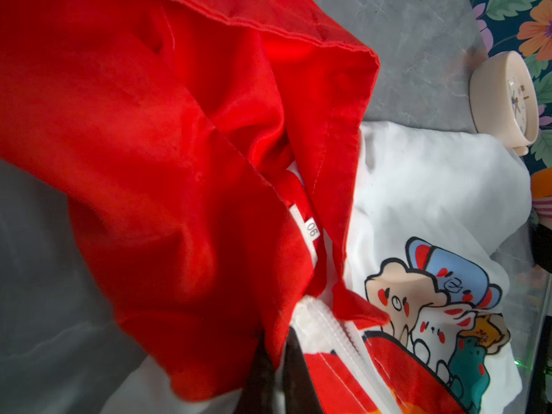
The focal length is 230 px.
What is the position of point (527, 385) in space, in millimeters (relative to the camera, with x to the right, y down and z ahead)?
(353, 234, 310)

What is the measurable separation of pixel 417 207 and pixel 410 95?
12.0cm

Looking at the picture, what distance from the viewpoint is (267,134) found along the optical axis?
0.122 metres

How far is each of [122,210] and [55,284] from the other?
0.171 feet

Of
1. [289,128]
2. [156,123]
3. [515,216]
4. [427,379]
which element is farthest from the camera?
[515,216]

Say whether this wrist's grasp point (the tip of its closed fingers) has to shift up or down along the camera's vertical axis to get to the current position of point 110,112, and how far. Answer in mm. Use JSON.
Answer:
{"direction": "up", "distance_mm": 80}

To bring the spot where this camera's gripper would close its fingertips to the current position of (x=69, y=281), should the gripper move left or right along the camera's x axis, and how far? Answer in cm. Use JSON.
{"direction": "left", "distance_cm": 9.3}

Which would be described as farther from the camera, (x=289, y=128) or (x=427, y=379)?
(x=427, y=379)

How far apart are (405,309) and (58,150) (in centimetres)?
22.7

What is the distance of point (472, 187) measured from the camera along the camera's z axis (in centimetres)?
25.6

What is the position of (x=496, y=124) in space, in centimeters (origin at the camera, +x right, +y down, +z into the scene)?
(29.7, -10.4, 30.1)

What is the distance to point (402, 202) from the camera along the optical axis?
0.192 metres

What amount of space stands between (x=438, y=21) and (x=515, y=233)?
312 millimetres

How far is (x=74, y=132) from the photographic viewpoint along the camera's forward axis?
0.075 meters

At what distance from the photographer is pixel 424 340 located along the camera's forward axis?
0.196 m

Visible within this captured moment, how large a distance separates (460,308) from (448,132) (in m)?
0.176

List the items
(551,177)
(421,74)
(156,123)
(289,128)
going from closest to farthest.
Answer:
(156,123) → (289,128) → (421,74) → (551,177)

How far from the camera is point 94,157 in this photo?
0.255 ft

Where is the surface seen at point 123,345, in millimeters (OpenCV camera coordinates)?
(-70, 60, 110)

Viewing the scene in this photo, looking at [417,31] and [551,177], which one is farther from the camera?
[551,177]

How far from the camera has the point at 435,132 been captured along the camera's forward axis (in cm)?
24.2

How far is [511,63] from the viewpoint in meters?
0.305

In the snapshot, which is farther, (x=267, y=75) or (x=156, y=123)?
(x=267, y=75)

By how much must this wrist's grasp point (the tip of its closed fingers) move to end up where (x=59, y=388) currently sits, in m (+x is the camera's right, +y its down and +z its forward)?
(-0.093, 0.019, 0.003)

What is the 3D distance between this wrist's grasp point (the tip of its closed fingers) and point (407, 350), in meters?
0.150

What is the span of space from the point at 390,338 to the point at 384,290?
36 mm

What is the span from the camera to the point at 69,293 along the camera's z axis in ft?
0.338
